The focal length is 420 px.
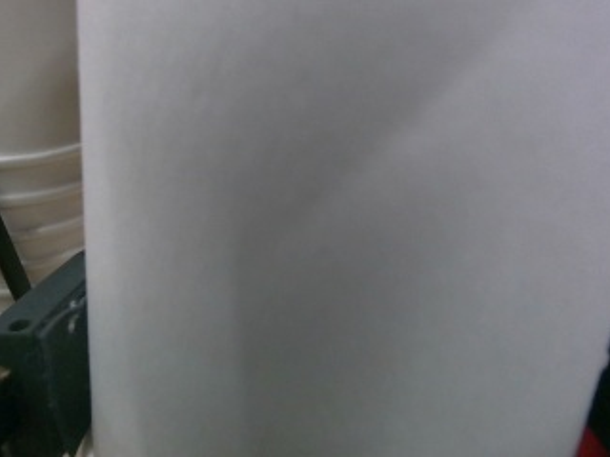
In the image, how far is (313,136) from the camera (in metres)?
0.05

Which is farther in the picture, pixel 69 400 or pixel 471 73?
pixel 69 400

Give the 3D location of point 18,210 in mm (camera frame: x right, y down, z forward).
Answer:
(-91, -6, 124)

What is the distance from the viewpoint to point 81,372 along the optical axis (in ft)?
0.22

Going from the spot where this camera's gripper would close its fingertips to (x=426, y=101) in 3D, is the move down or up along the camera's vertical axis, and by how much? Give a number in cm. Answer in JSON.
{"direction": "up", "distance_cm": 2.1}

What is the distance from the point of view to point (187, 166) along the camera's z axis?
0.05 m

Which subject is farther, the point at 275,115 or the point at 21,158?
the point at 21,158

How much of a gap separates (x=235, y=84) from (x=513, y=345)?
48 mm

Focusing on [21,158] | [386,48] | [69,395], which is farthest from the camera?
[21,158]

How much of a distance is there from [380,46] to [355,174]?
0.01 metres

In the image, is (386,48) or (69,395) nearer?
(386,48)

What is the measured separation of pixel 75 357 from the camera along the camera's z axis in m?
0.07

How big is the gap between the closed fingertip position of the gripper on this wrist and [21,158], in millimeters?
90

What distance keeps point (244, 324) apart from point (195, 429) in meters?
0.02

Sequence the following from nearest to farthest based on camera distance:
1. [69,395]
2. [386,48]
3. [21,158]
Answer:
[386,48], [69,395], [21,158]

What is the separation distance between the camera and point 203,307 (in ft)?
0.18

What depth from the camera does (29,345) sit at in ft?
0.19

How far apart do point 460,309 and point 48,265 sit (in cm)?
14.0

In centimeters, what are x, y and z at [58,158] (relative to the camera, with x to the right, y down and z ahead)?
(-7.7, -2.2, 12.4)

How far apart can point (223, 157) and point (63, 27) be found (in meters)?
0.10

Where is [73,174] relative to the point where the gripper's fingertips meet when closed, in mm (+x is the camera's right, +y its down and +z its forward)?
(-79, -25, 17)

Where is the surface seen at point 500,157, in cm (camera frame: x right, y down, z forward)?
(2.2, -0.8, 4.8)

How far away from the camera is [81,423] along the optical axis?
0.229 feet

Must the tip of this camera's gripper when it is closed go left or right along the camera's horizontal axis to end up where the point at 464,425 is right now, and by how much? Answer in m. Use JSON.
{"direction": "right", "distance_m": 0.020}

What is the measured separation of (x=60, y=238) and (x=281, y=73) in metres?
0.13

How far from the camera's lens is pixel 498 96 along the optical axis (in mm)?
46

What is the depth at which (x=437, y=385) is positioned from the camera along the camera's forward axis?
0.182 feet
